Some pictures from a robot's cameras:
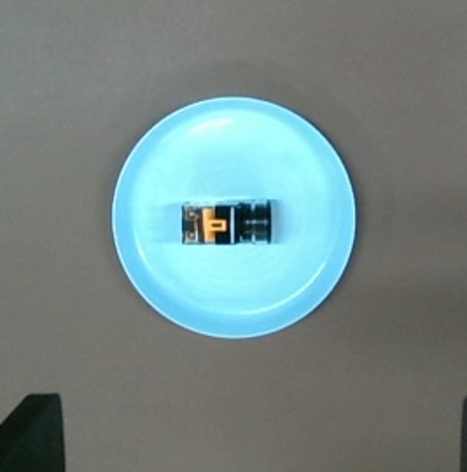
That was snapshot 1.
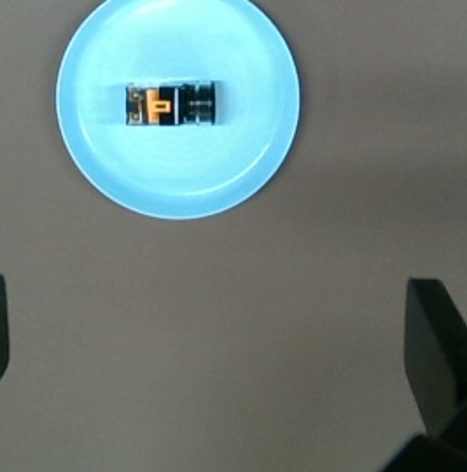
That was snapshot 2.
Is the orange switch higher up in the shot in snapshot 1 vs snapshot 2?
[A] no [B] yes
A
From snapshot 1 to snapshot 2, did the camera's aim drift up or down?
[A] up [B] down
B
